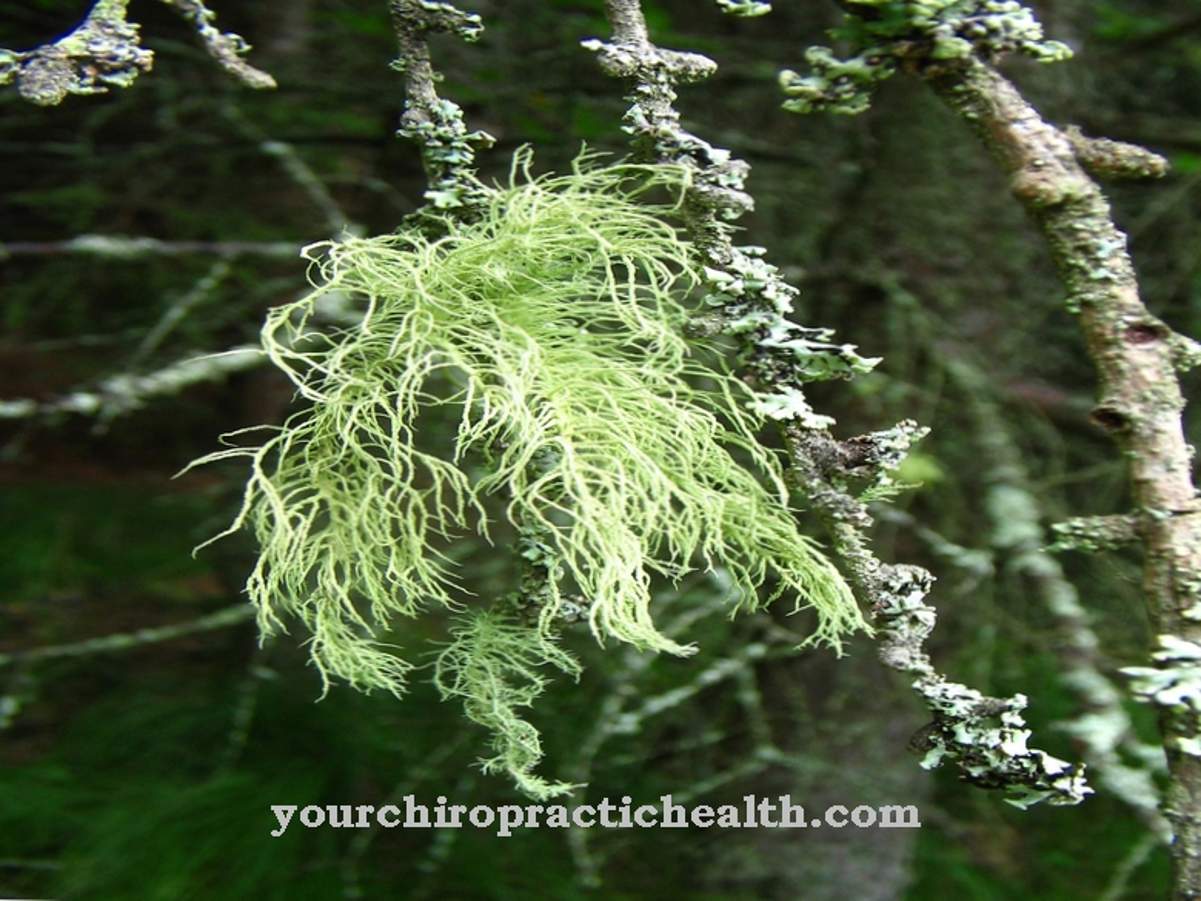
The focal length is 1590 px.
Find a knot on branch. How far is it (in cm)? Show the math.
Pixel: (1115, 157)
Opposite edges: (1064, 134), (1166, 173)
Apparent size = √((1166 − 1064)² + (173 − 134)²) = 109 px
Physical size ≈ 1.7 cm
Distance from the camera = focal length × physical size / apparent size = 1590 × 1.7 / 109 = 24.8 cm
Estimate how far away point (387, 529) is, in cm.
25.1
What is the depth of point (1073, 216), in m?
0.242
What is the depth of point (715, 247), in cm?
23.5
